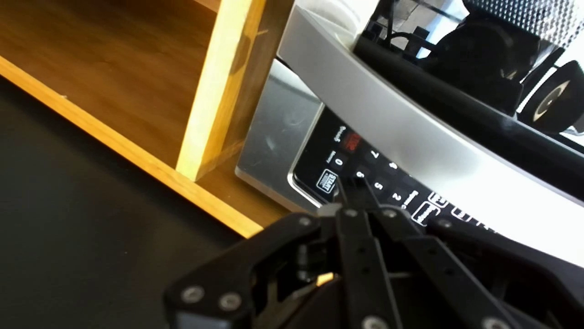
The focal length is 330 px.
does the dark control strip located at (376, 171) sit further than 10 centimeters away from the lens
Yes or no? Yes.
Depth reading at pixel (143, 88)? About 34.9 centimeters.
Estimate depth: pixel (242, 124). About 29.6 centimeters.
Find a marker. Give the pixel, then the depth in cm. I don't see the marker anywhere in the frame.
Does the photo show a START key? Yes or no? Yes.
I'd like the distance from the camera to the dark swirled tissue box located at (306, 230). There isn't a dark swirled tissue box in this view.
